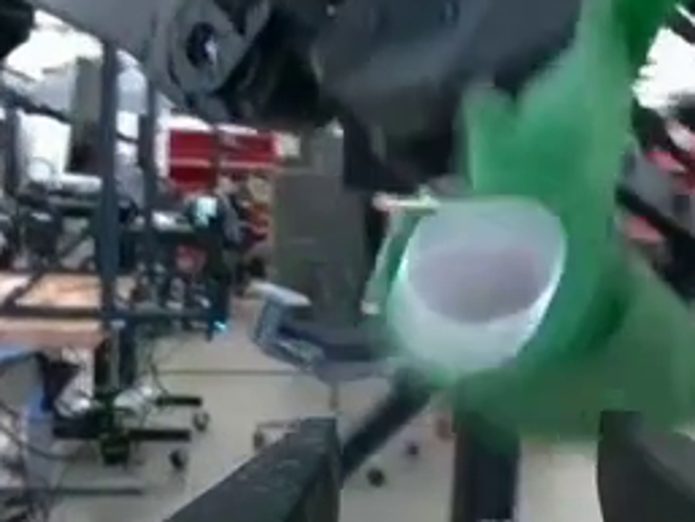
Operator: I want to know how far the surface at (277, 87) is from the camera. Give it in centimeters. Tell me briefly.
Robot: Depth: 25 cm.
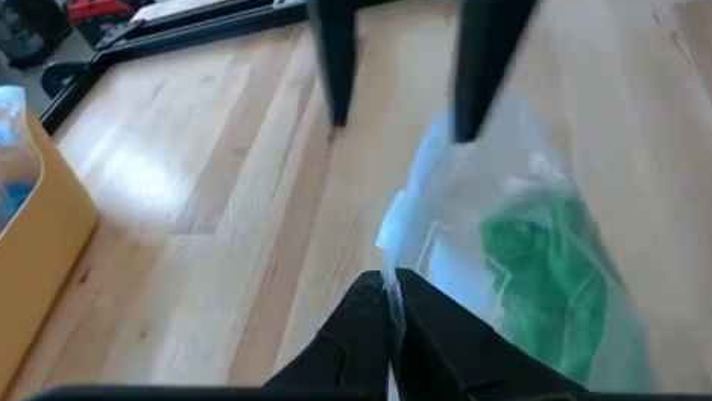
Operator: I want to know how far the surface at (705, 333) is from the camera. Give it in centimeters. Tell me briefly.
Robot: Depth: 24 cm.
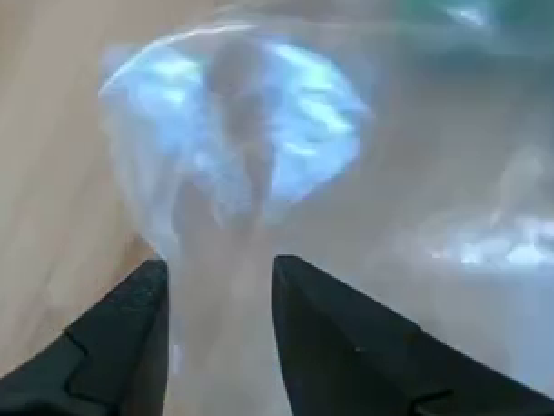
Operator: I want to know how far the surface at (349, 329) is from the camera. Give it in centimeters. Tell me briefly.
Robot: Depth: 8 cm.
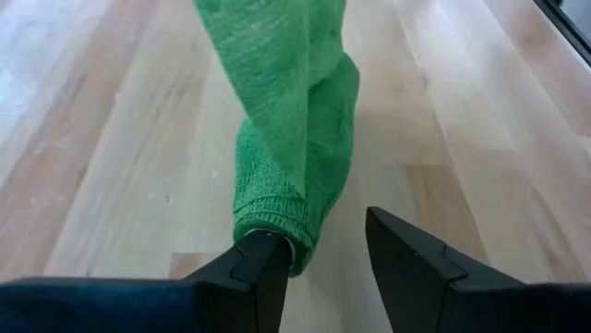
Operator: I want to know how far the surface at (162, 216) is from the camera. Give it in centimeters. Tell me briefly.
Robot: Depth: 14 cm.
